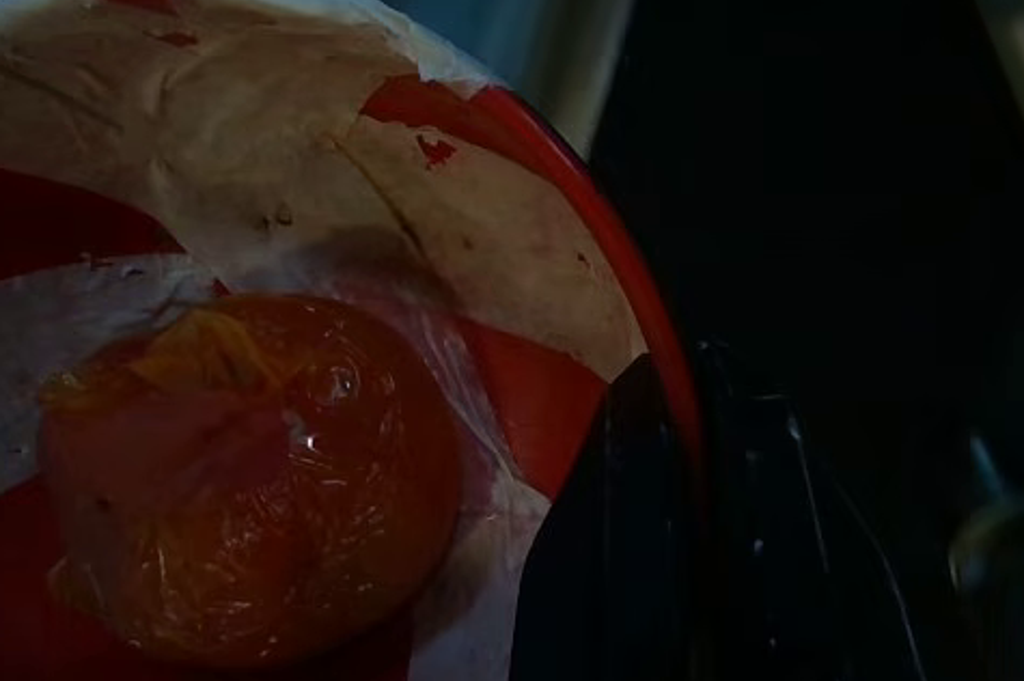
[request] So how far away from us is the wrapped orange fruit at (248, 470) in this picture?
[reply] 119 mm
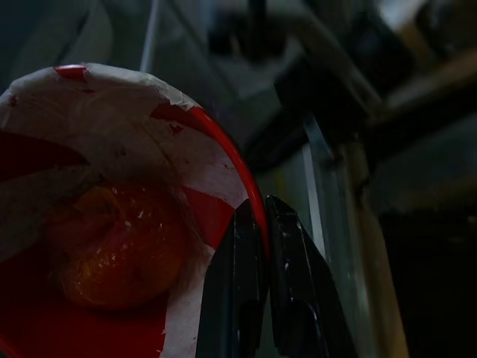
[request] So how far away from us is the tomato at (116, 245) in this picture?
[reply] 130 mm
